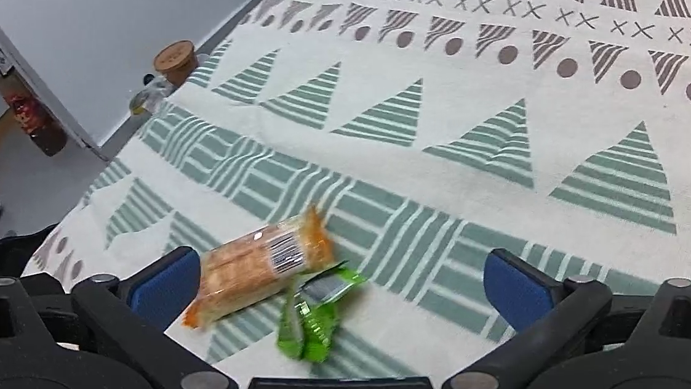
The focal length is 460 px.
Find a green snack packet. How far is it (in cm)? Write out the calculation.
Position in the image: (309, 319)
Endpoints: (286, 295), (338, 321)
Span in pixels = √((338 - 286)² + (321 - 295)²) = 58 px
Real span ≈ 2.9 cm
Depth = focal length × real span / span in pixels = 460 × 2.9 / 58 = 23.0 cm
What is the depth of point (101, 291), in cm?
7.9
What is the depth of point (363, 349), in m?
0.212
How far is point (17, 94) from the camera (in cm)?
141.8
